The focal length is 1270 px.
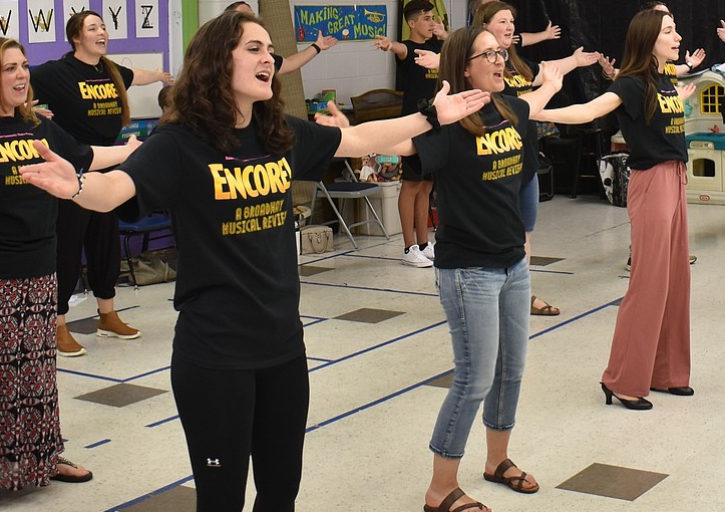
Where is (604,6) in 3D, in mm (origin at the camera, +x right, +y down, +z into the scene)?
(2251, -2321, 11769)

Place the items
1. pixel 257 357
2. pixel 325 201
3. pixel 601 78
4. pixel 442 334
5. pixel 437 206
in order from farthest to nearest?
pixel 601 78 > pixel 325 201 > pixel 442 334 > pixel 437 206 > pixel 257 357

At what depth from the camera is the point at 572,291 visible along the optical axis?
24.7 ft

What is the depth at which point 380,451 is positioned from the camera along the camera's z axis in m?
4.80

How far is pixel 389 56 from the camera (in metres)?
11.2

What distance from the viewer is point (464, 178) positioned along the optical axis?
390cm

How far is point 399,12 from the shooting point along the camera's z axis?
1136 centimetres

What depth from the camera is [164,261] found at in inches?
331

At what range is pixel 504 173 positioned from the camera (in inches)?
156

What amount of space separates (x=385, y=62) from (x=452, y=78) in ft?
23.8

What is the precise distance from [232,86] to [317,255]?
20.3 feet

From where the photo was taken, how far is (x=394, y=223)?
980 centimetres

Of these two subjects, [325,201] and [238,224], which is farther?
[325,201]

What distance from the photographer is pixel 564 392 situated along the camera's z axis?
5.47m

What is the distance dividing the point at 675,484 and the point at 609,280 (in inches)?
141

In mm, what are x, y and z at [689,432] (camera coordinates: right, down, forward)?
(1254, 675, 4884)

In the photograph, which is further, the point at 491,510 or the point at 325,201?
the point at 325,201

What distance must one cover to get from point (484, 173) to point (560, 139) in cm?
794

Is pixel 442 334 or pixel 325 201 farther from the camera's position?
pixel 325 201

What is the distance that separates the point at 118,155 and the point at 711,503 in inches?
86.1

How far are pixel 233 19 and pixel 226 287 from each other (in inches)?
24.4

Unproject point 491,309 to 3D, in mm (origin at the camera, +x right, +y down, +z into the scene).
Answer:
(396, 164, 3899)

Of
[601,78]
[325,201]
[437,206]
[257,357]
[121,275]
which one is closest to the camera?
[257,357]
